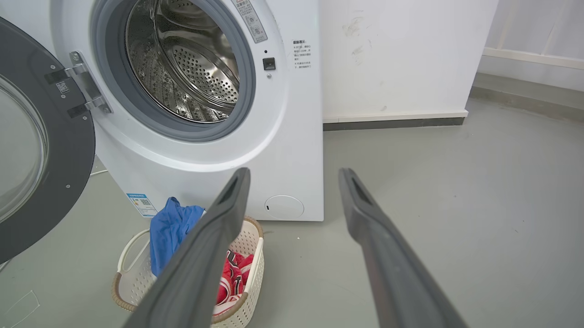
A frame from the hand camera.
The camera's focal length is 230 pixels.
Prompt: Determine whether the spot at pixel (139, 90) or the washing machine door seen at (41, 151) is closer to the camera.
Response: The washing machine door seen at (41, 151)

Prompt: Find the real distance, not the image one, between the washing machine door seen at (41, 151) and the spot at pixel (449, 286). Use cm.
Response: 92.5 cm

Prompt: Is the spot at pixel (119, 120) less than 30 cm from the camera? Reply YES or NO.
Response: NO

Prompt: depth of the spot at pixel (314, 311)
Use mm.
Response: 515 mm

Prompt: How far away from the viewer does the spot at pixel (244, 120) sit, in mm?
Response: 512 mm

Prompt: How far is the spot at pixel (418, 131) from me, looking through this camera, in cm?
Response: 105.0 cm

